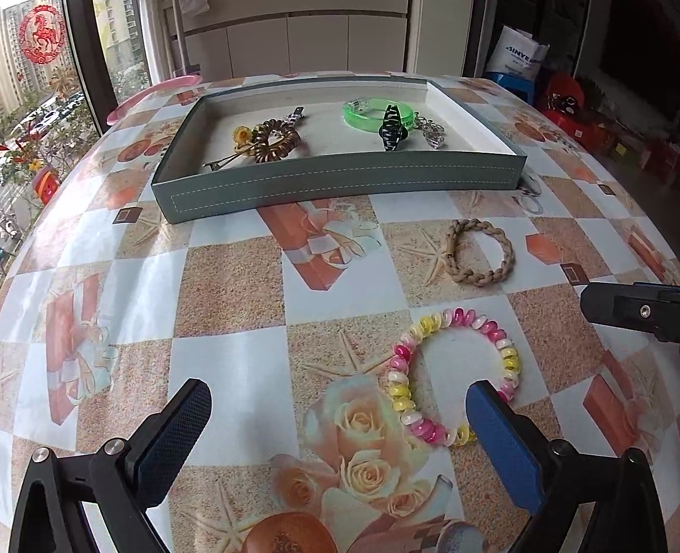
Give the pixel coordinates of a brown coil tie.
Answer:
[275, 141]

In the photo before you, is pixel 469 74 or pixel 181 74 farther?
pixel 469 74

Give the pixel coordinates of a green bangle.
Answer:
(374, 111)

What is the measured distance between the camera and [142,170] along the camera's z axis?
0.25m

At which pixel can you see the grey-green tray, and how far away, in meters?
(334, 188), 0.206 meters

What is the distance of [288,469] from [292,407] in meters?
0.03

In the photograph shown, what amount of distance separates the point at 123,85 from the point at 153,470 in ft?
5.13

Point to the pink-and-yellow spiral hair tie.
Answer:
(453, 376)

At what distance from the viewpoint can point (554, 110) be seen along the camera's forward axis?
1.30 m

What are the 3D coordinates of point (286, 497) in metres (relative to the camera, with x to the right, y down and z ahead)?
(-0.022, 0.089, 0.099)

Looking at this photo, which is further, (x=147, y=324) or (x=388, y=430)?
(x=147, y=324)

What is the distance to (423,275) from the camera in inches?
6.76

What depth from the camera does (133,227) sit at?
0.642 ft

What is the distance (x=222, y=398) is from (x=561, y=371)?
178mm

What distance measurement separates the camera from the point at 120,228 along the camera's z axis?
0.19 metres

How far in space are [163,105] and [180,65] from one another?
3.802ft

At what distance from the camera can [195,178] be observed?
0.572ft

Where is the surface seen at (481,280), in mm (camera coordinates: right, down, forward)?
(81, 2, 164)

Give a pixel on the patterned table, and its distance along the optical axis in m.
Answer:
[245,361], 0.137 m

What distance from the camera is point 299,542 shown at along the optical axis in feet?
0.28

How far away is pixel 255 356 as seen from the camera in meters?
0.14
